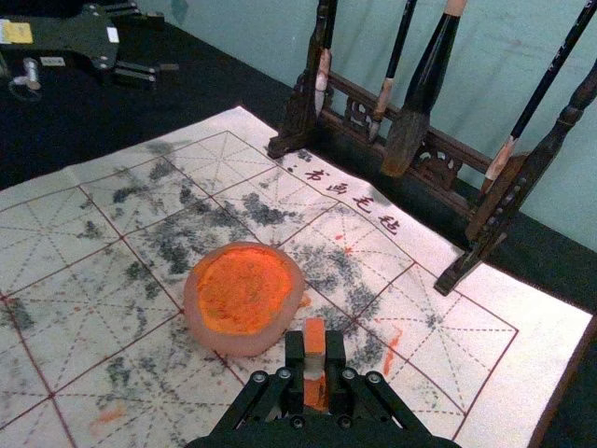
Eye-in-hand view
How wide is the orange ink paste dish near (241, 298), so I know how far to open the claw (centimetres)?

9.2 centimetres.

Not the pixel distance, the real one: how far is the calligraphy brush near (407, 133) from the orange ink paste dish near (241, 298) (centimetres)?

19.7 centimetres.

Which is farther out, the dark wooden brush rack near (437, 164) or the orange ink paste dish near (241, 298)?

The dark wooden brush rack.

